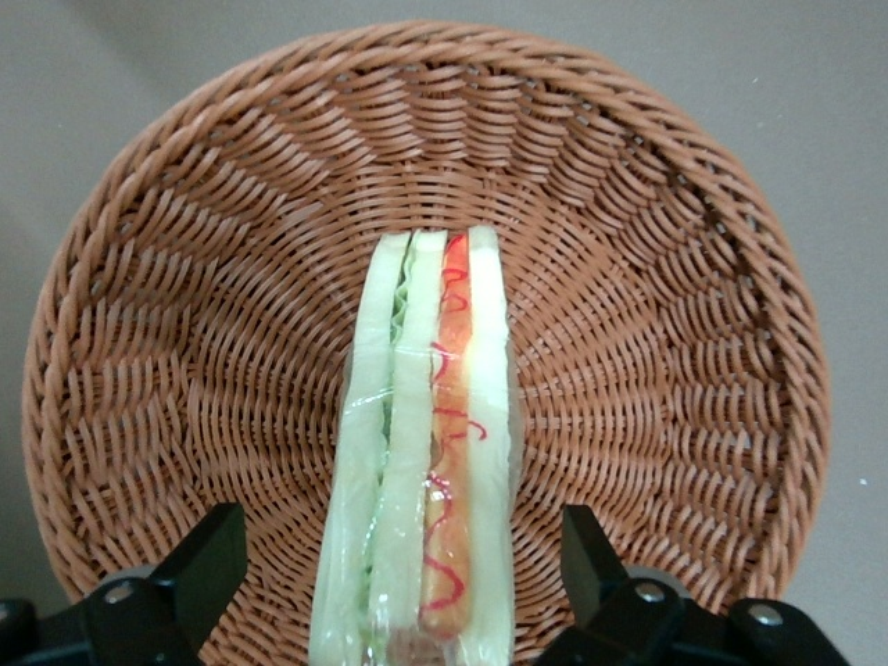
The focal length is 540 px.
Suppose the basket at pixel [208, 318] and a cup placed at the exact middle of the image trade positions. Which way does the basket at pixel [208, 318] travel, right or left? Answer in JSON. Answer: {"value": "right"}
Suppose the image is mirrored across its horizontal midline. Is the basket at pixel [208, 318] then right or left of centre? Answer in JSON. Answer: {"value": "left"}
